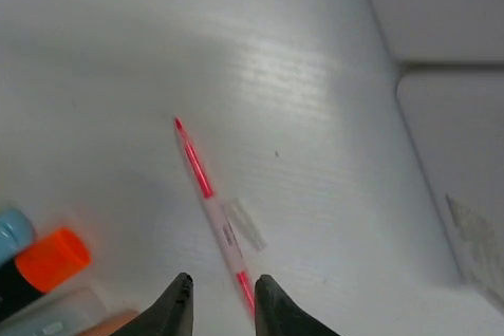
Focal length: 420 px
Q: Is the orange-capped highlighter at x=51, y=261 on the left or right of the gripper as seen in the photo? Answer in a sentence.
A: In this image, the orange-capped highlighter at x=51, y=261 sits on the gripper's left.
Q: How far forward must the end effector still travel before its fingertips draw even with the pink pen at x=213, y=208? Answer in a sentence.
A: The along-axis distance from the fingertips to the pink pen at x=213, y=208 works out to 79mm.
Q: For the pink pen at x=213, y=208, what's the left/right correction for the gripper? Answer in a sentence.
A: To be in line with the pink pen at x=213, y=208, the fingertips should slide 6mm to the left.
